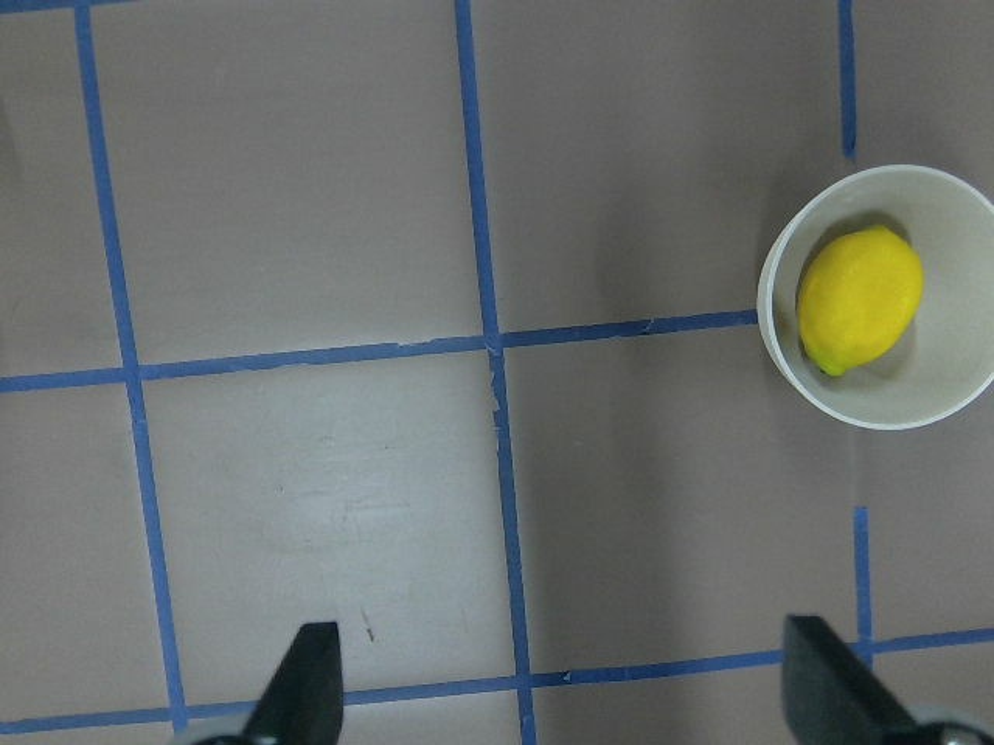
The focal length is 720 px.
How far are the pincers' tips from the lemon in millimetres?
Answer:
roughly 348 millimetres
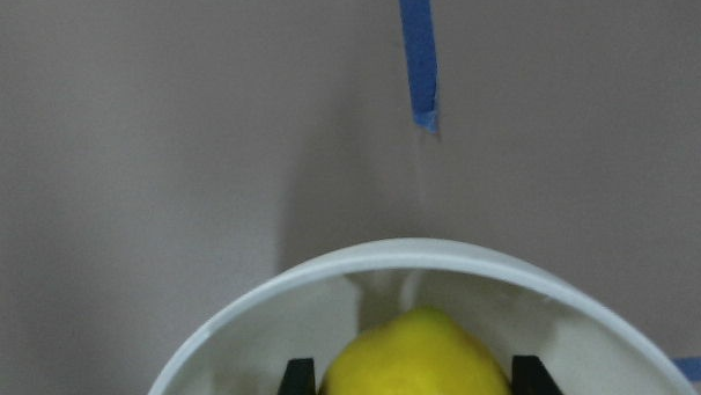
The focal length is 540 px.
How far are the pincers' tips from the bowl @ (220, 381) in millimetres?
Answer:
roughly 60 millimetres
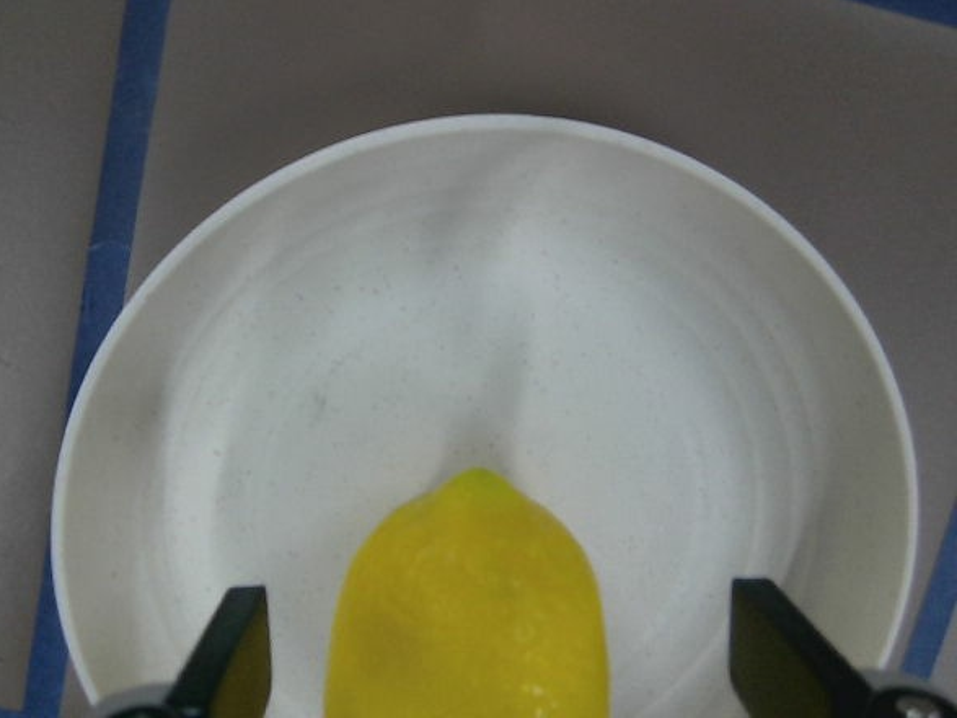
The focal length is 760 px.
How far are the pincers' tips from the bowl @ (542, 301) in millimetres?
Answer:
roughly 71 millimetres
